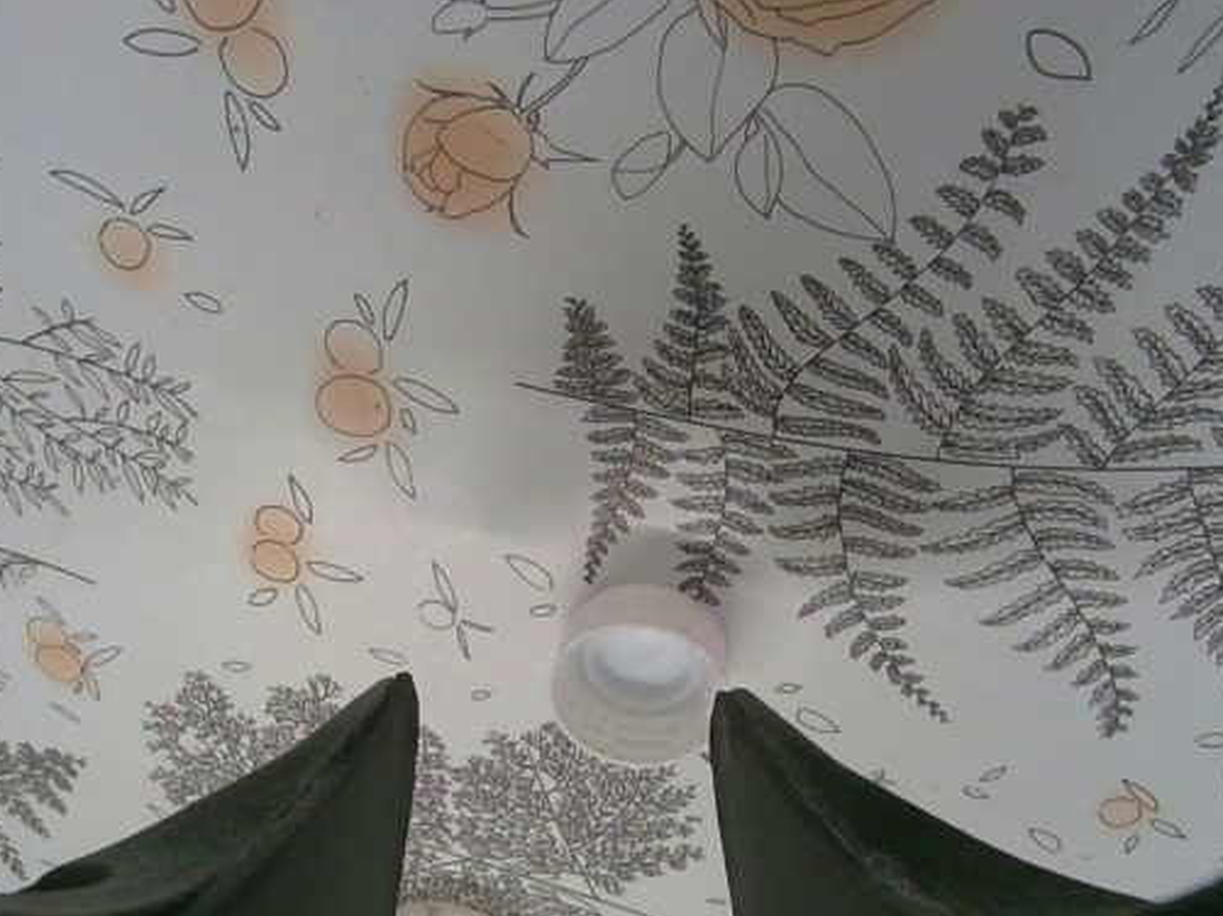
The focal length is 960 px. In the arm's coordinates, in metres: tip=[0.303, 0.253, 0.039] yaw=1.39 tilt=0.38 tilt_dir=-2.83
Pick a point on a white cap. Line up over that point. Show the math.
White cap: pixel (638, 675)
Going straight down, the gripper lands at: (587, 626)
Error right in the image ~ 0.008 m
Error up in the image ~ -0.012 m
Image right, in the arm's axes = (cos(yaw), sin(yaw)) = (cos(1.39), sin(1.39)) = (0.180, 0.984)
Image up, in the arm's axes = (-sin(yaw), cos(yaw)) = (-0.984, 0.180)
Move = error right * image right + error up * image up = 0.008 * (0.180, 0.984) + (-0.012) * (-0.984, 0.180) = (0.013, 0.006) m
Goal = tip + move = (0.303, 0.253) + (0.013, 0.006) = (0.316, 0.259) m
Distance to move = sqrt(0.013**2 + 0.006**2) = 0.014 m
Already lined up (within 0.02 m)? 0.014 < 0.02, so yes
